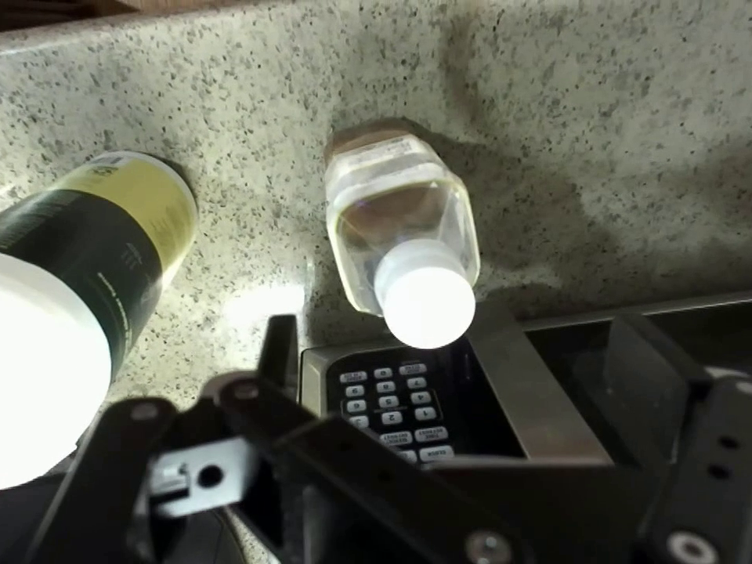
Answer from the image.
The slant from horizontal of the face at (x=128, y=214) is 89 deg.
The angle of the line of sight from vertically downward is 25 deg.
